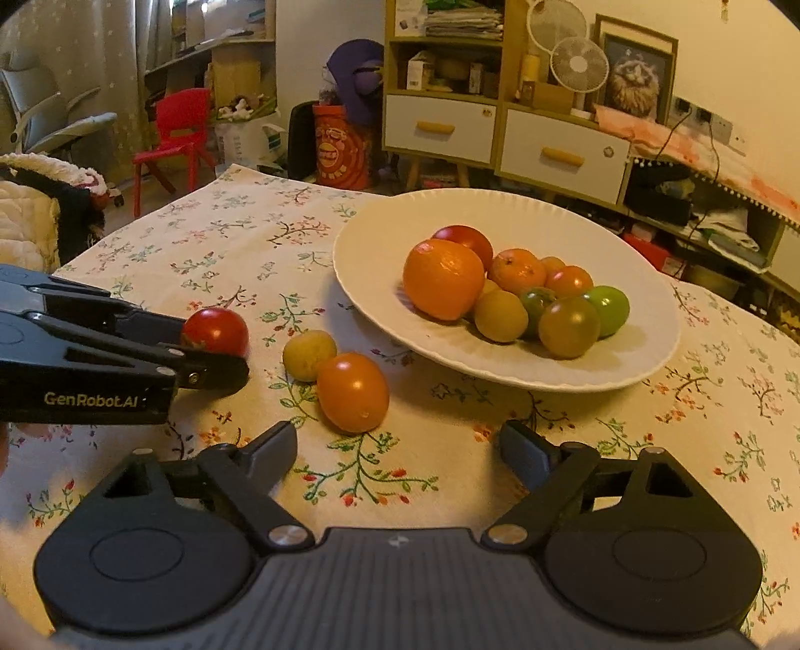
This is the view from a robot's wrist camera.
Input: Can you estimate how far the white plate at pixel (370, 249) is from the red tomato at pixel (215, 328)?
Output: 100mm
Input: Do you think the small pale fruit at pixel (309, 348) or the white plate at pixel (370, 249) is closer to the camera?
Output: The small pale fruit
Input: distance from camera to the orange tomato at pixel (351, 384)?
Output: 145mm
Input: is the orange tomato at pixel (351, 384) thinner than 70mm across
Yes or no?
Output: Yes
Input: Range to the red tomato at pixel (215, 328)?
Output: 161mm
